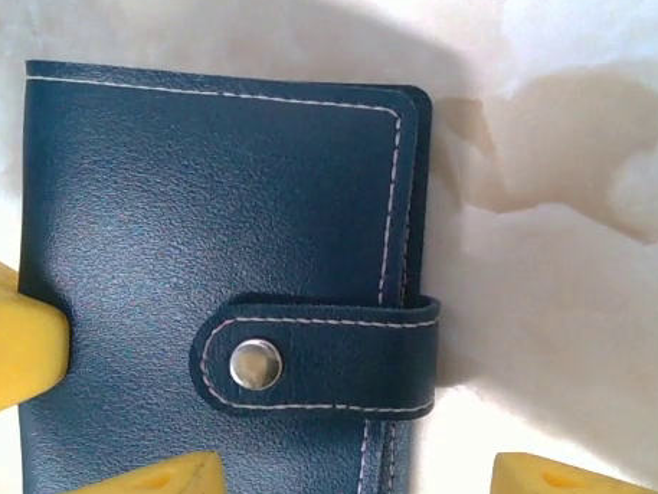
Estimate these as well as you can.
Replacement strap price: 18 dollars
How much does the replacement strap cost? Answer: 18 dollars
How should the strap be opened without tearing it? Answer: Pull gently near the snap
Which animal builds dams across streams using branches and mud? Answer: Beavers build dams from branches and mud.
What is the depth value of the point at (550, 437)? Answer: 105 millimeters
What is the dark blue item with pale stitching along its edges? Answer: A wallet or small notebook cover
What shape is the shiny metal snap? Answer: The metal snap is round.
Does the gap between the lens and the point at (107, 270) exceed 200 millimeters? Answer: no
